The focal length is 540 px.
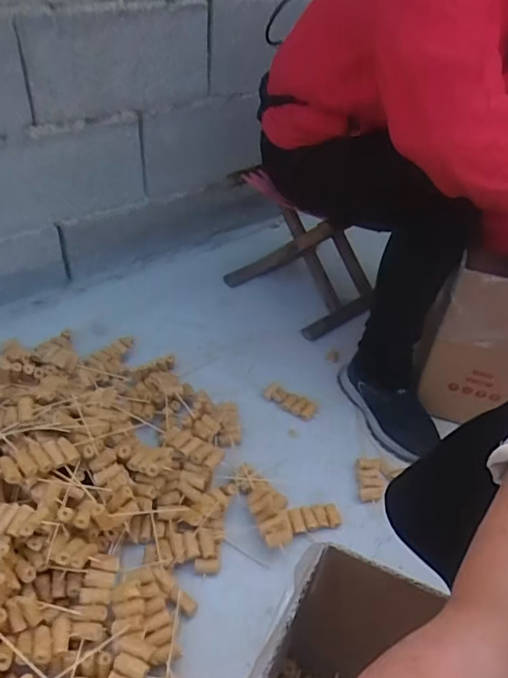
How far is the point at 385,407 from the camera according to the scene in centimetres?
94.4

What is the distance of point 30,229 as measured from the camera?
1167 millimetres

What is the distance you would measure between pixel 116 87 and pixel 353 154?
1.666ft

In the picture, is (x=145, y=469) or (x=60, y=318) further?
(x=60, y=318)

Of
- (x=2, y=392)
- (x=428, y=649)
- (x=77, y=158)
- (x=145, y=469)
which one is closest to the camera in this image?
(x=428, y=649)

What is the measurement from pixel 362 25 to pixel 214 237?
950 mm

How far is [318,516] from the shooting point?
0.829m

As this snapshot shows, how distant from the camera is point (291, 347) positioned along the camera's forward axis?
1146mm

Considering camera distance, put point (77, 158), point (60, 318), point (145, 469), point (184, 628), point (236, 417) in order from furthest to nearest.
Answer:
point (60, 318)
point (77, 158)
point (236, 417)
point (145, 469)
point (184, 628)

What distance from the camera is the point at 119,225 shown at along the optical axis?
1293mm

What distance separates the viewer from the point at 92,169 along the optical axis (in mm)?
1167

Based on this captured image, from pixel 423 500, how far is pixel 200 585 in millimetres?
341

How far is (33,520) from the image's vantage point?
67.5cm

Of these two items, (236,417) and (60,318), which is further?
(60,318)

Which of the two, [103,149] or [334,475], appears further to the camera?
[103,149]

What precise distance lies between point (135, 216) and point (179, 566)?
84.8 cm

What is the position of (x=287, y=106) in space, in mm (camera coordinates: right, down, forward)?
(59, -415, 965)

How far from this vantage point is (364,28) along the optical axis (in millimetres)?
615

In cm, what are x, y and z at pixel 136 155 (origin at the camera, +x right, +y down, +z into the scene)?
(-26.5, -41.5, 122.0)

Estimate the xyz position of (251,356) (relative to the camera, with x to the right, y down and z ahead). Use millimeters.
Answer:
(-4, 36, 1090)

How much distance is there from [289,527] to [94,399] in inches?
14.25

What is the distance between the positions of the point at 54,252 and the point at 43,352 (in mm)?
286

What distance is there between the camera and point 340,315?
3.980 ft
